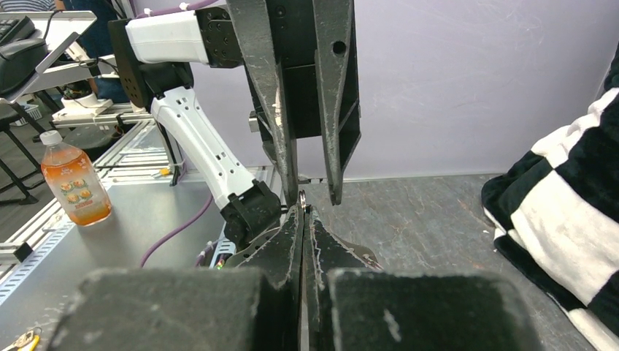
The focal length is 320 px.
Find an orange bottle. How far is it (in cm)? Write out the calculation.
Pixel: (71, 178)
Endpoints: (48, 132), (94, 222)
Size in the image = √((94 - 48)² + (222 - 132)²) = 101 px
True size ≈ 20.2 cm
Depth = focal length × true size / size in the image = 320 × 20.2 / 101 = 64.0 cm
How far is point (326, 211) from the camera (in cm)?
67.0
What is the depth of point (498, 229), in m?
0.57
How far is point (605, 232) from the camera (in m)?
0.40
